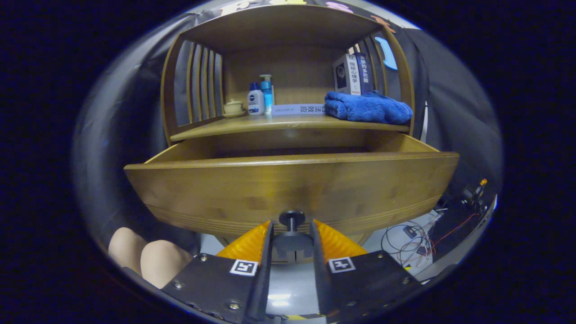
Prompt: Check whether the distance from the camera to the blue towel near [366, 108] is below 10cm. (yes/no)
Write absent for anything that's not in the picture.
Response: No.

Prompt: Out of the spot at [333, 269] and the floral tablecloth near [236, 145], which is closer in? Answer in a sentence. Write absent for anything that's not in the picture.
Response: absent

